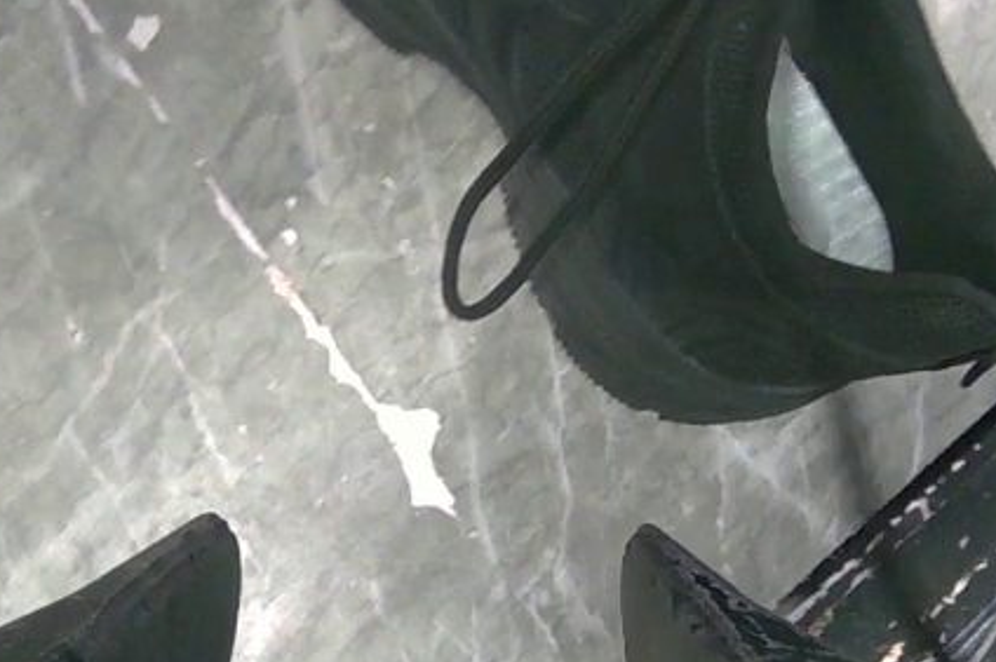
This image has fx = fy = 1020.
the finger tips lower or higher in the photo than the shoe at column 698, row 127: lower
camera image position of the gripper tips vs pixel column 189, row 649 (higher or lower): higher
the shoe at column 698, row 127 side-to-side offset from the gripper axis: right by 2 inches
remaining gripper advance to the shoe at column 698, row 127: 4 inches
